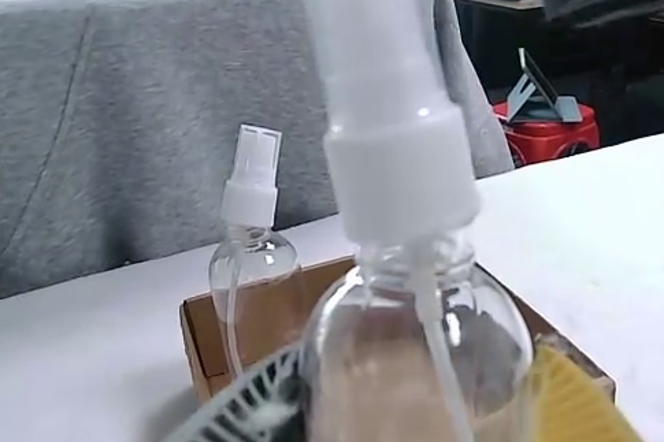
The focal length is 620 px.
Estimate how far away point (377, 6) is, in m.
0.087
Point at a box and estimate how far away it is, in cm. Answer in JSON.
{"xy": [206, 344], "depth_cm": 34.3}
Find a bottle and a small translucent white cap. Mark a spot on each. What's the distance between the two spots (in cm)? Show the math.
Bottle: pixel (418, 346), depth ≈ 10.1 cm
Small translucent white cap: pixel (251, 189), depth ≈ 27.7 cm
Difference in the image plane ≈ 7.6 cm
Depth difference = 27.7 - 10.1 = 17.6 cm
Distance = √(difference in the image plane² + depth difference²) = √(7.6² + 17.6²) = 19.2 cm
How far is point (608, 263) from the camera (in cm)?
44.9
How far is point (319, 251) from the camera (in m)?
0.499
